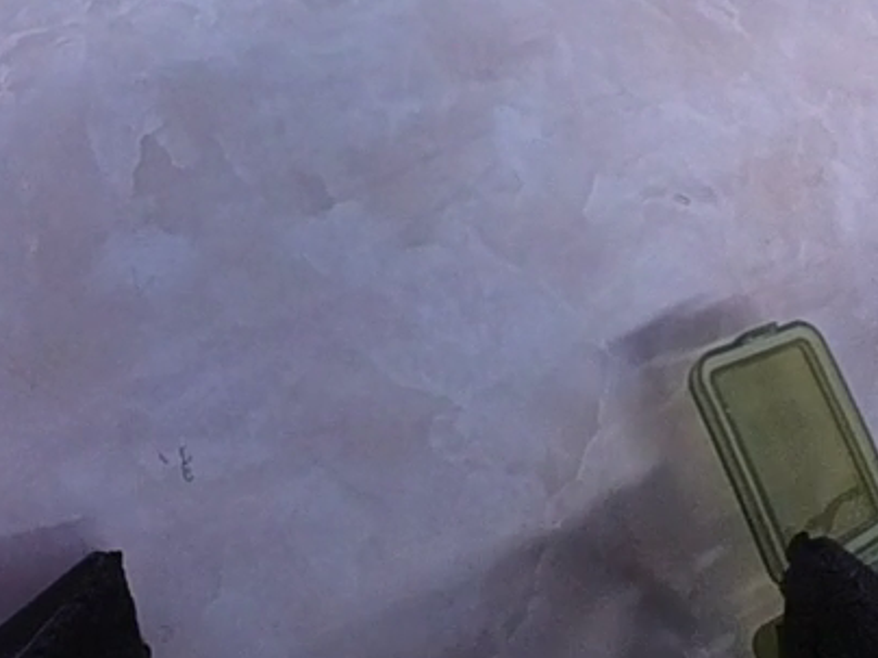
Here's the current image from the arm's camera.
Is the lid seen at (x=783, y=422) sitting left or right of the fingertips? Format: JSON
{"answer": "right"}
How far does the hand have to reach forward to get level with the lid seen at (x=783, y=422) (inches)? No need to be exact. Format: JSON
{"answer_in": 1}
